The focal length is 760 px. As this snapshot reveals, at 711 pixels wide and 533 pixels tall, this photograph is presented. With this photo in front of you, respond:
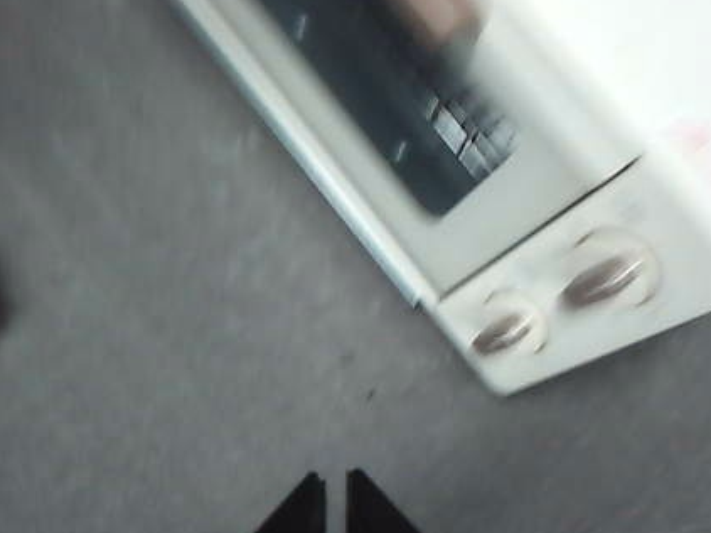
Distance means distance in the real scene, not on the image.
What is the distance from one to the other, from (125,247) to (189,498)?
138 mm

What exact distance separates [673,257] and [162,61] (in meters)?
0.314

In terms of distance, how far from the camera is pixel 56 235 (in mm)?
396

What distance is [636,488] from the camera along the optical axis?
476mm

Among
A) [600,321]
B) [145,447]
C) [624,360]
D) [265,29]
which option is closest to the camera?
[600,321]

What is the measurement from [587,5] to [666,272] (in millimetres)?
107

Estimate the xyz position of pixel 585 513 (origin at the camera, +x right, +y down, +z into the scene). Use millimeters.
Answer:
(138, 149, 454)

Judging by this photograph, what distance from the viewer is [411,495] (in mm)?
416

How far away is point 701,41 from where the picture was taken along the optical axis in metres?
0.320

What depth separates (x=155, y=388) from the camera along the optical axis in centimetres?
38.4

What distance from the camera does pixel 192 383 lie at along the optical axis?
39.3 centimetres

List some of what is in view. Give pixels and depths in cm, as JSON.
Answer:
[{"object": "flat dark grey table", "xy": [203, 382], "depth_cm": 39.5}]

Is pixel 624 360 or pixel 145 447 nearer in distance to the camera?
pixel 145 447

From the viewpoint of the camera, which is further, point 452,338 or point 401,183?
point 452,338

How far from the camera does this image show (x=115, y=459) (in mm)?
363

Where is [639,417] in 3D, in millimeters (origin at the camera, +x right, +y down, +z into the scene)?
(185, 99, 498)

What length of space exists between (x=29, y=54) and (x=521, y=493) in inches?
14.85

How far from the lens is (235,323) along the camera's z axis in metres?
0.415
